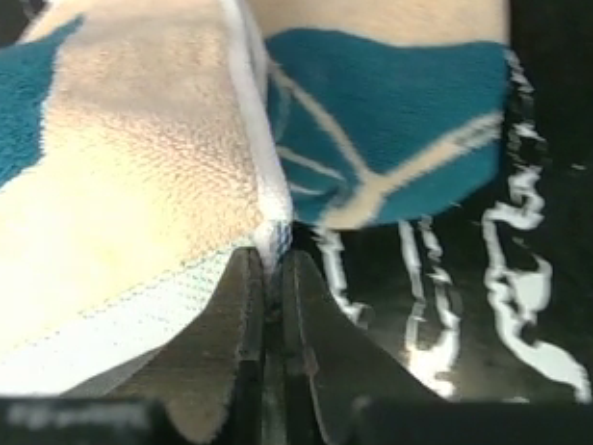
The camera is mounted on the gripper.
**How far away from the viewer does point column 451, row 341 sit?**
~30.0 cm

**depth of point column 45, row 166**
~17.6 cm

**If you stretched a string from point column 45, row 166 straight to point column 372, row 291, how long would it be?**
~17.3 cm

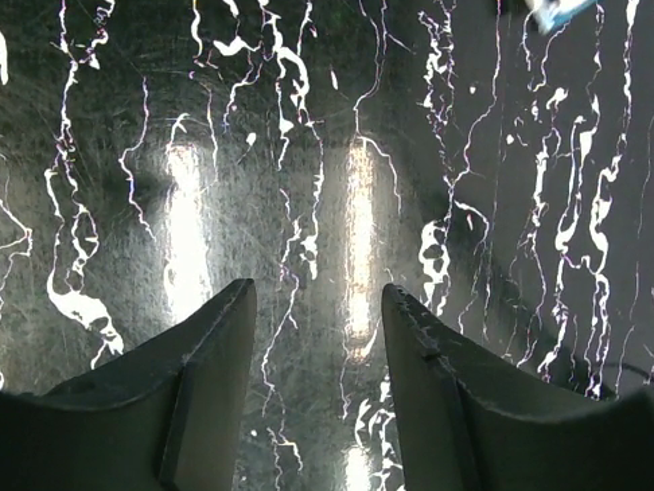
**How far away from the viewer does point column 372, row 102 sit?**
~30.9 cm

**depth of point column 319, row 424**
~34.3 cm

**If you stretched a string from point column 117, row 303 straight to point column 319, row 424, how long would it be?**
~15.3 cm

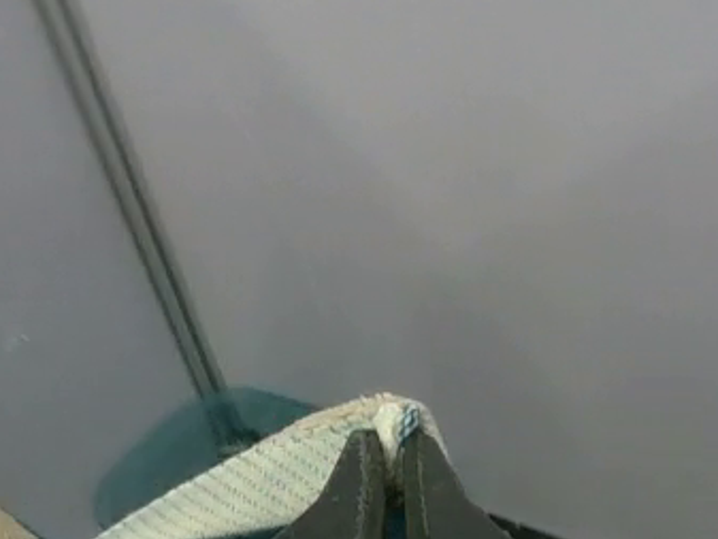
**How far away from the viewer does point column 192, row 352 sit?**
~104.2 cm

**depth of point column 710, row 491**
~68.9 cm

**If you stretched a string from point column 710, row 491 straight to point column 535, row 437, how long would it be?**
~16.6 cm

